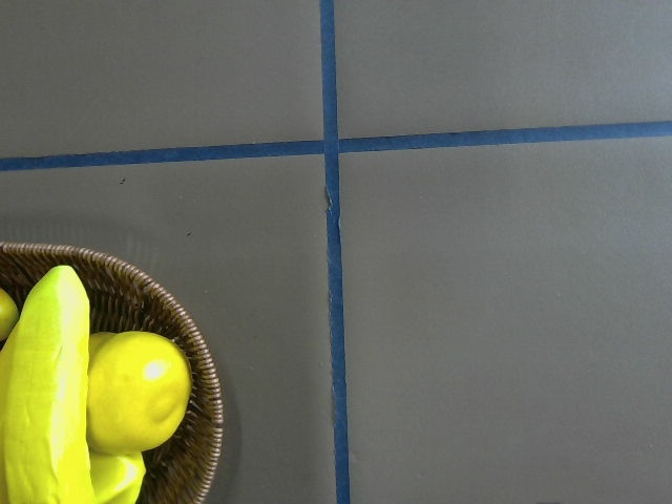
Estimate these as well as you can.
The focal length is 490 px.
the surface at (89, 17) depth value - 0.365 m
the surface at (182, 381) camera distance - 0.317 m
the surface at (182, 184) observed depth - 0.362 m
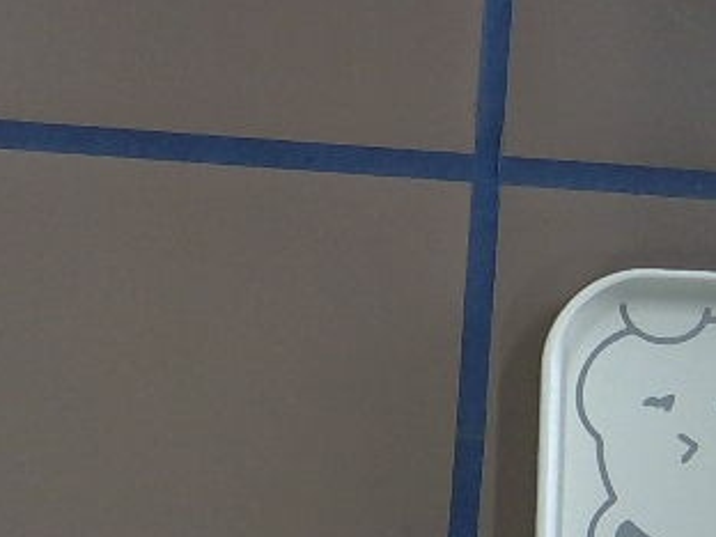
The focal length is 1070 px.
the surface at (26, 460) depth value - 0.354 m
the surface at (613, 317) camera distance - 0.374 m
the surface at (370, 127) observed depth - 0.373 m
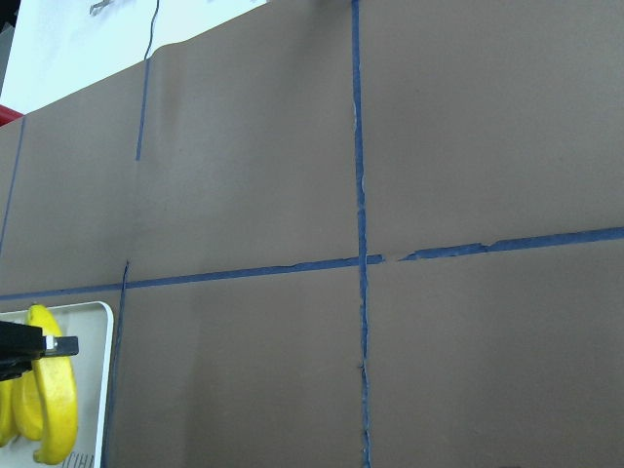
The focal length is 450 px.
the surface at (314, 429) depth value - 0.480 m
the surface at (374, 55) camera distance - 0.548 m
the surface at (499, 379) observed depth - 0.402 m
